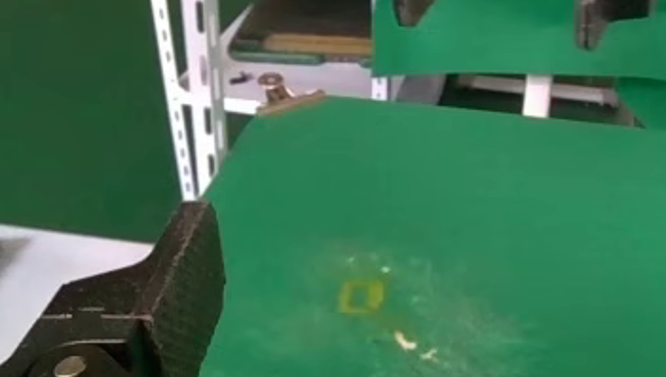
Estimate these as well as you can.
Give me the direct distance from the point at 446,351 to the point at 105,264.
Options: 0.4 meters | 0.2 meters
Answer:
0.4 meters
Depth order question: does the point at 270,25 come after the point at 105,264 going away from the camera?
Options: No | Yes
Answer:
Yes
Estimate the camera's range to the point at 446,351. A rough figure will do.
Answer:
0.6 meters
